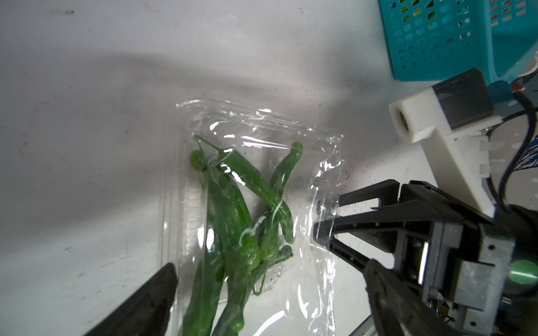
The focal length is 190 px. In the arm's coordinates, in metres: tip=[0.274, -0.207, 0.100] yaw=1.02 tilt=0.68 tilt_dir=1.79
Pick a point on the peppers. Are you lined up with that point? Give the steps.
Peppers: at (233, 209)
Where the gripper would land if lowered straight down: (230, 234)
Offset right in the image ≈ 0.003 m
Offset up in the image ≈ 0.017 m
Image right, in the arm's axes = (cos(yaw), sin(yaw)) = (cos(1.02), sin(1.02)) = (0.523, 0.852)
Image up, in the arm's axes = (-sin(yaw), cos(yaw)) = (-0.852, 0.523)
Move = offset right * image right + offset up * image up = 0.003 * (0.523, 0.852) + 0.017 * (-0.852, 0.523) = (-0.013, 0.011) m
New position = tip + move = (0.274, -0.207) + (-0.013, 0.011) = (0.261, -0.196) m
Distance to move = sqrt((-0.013)^2 + 0.011^2) = 0.017 m
Lined up (within 0.02 m)? 0.017 < 0.02, so yes
